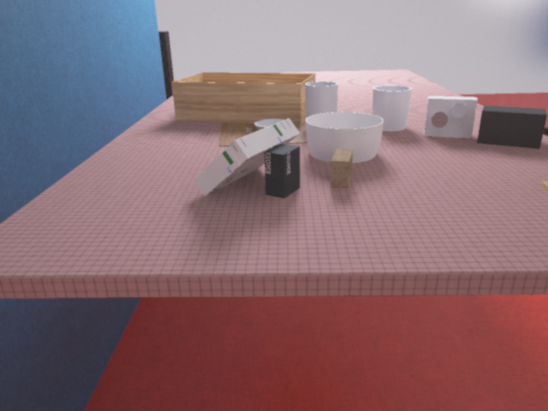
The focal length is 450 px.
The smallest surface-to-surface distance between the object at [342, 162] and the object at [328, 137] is 1.9 in.
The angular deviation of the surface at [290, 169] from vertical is 0°.
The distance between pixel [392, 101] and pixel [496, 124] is 8.1 in.
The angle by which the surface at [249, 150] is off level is 49°.
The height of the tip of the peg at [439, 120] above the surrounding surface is 0.3 in.
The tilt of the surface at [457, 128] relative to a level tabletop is 90°.
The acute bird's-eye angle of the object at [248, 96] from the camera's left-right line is 15°.
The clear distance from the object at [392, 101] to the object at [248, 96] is 6.2 in.
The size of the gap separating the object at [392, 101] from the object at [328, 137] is 4.7 in.
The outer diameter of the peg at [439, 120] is 1.2 in.
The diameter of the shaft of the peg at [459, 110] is 1.2 in.
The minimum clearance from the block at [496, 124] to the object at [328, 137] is 7.9 in.
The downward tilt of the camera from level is 23°.
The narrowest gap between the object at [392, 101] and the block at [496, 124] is 5.7 in.
